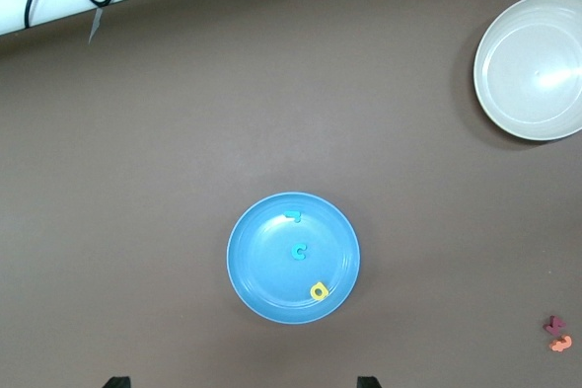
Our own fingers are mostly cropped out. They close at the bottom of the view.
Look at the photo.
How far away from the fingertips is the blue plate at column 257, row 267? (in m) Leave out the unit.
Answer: 0.424
